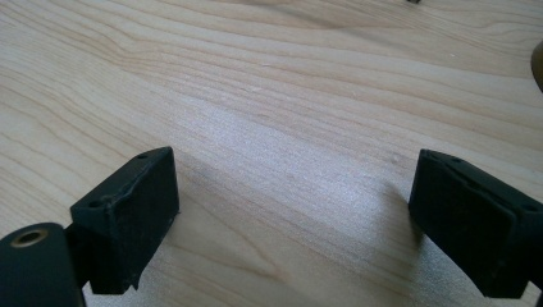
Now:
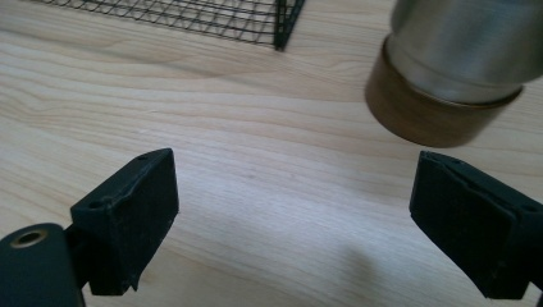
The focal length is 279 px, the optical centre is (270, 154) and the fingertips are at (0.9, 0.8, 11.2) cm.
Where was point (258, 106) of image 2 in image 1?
[393, 72]
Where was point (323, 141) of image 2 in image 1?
[481, 126]
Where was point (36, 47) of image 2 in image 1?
out of view
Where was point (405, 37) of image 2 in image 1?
out of view
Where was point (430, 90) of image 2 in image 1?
out of view
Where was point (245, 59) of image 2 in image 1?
[370, 9]
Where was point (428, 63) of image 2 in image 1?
out of view
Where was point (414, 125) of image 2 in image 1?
out of view
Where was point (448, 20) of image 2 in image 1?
out of view
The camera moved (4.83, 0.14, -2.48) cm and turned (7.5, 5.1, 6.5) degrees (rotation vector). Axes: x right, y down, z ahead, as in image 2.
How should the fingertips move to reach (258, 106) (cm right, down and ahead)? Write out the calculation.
Match in image 1: (393, 72)
Lens distortion: small
With the camera's turn undone = (393, 72) rotated by (-7.5, -5.1, -6.5) degrees = (354, 101)
Disparity in x = 354 − 258 = 96 px
Pixels from centre = 354 − 270 = 84 px
Depth = (focal length × move right − pixels from centre × move ahead) ÷ disparity = (279 × 4.83 − 84 × (-2.48)) ÷ 96 = (1347.57 − (-208.32)) ÷ 96 = 1555.89 ÷ 96 = 16.2 cm
Right of the camera = (x − centre x) × depth ÷ focal length = (258 − 270) × 16.2 ÷ 279 = -0.7 cm
Down from the camera = (y − centre y) × depth ÷ focal length = (106 − 154) × 16.2 ÷ 279 = -2.8 cm
Offset = (right, down, depth) − fingertips = (-0.7, -2.8, 16.2) − (0.9, 0.8, 11.2) = (-1.6, -3.6, 5.0) cm
Between the fingers? no
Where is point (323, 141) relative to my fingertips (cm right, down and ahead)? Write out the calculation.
Match in image 1: (481, 126)
Lens distortion: small
With the camera's turn undone = (481, 126) rotated by (-7.5, -5.1, -6.5) degrees = (441, 142)
Disparity in x = 441 − 323 = 118 px
Pixels from centre = 441 − 270 = 171 px
Depth = (focal length × move right − pixels from centre × move ahead) ÷ disparity = (279 × 4.83 − 171 × (-2.48)) ÷ 118 = (1347.57 − (-424.08)) ÷ 118 = 1771.65 ÷ 118 = 15.0 cm
Right of the camera = (x − centre x) × depth ÷ focal length = (323 − 270) × 15.0 ÷ 279 = 2.8 cm
Down from the camera = (y − centre y) × depth ÷ focal length = (141 − 154) × 15.0 ÷ 279 = -0.7 cm
Offset = (right, down, depth) − fingertips = (2.8, -0.7, 15.0) − (0.9, 0.8, 11.2) = (1.9, -1.5, 3.8) cm
Between the fingers? no
